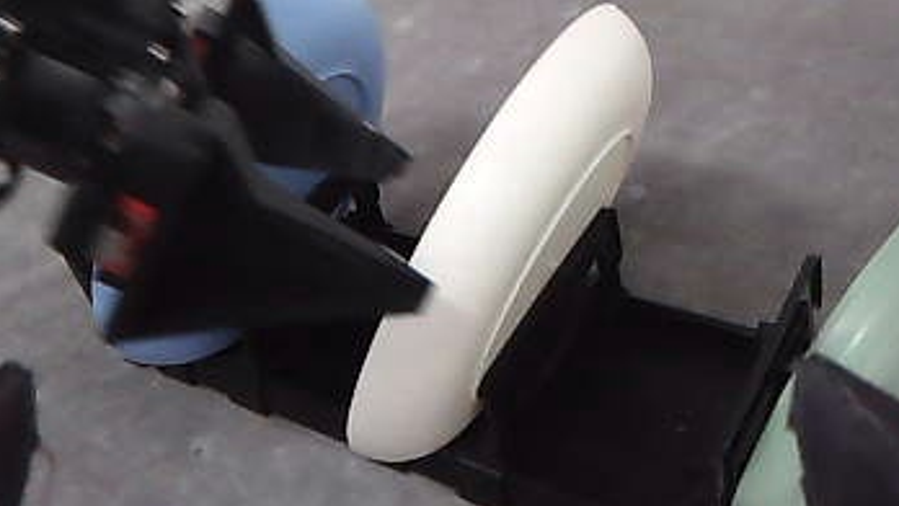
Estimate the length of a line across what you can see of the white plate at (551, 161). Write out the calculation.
True span ≈ 17.3 cm
Edges: (364, 453), (635, 29)
Span in the image = √((635 − 364)² + (453 − 29)²) = 503 px
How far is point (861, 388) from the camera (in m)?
0.12
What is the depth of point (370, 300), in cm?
33.3
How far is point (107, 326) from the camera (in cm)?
33.6
